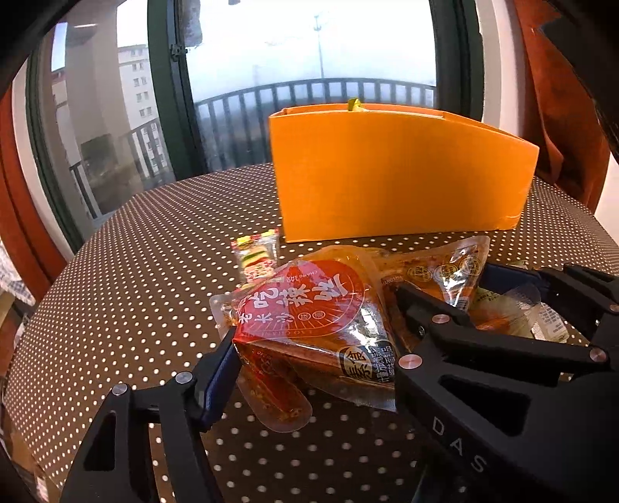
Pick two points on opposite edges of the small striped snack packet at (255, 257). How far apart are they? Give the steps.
Physical size ≈ 3.5 cm
Edges: (237, 262), (277, 251)
Apparent size = √((277 - 237)² + (262 - 251)²) = 41 px
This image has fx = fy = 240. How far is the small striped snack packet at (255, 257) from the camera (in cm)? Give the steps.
Depth = focal length × physical size / apparent size = 240 × 3.5 / 41 = 20.5 cm
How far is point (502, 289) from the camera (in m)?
0.111
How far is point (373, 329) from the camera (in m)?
0.095
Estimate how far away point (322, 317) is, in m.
0.105
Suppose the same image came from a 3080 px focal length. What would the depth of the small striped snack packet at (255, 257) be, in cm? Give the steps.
Depth = focal length × physical size / apparent size = 3080 × 3.5 / 41 = 262.9 cm
